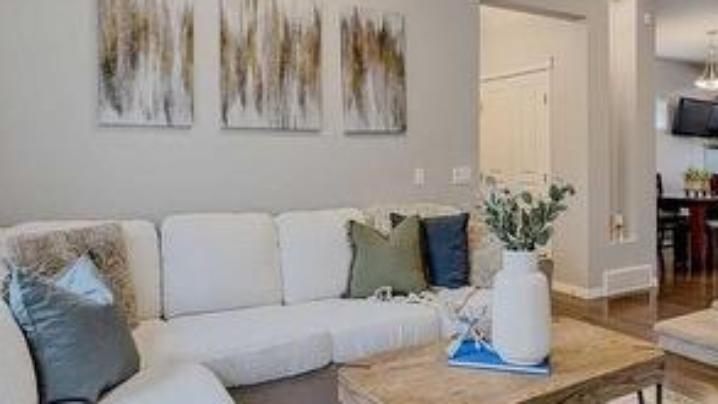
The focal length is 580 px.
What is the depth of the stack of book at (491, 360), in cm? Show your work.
Edges: (448, 353), (550, 363)
Physical span ≈ 33.0 cm
Apparent span = √((550 − 448)² + (363 − 353)²) = 102 px
Depth = focal length × physical span ÷ apparent span = 580 × 33.0 ÷ 102 = 187.6 cm
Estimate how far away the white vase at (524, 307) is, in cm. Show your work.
Edges: (520, 250), (520, 365)
Physical span ≈ 36.2 cm
Apparent span = 365 − 250 = 115 px
Depth = focal length × physical span ÷ apparent span = 580 × 36.2 ÷ 115 = 182.6 cm
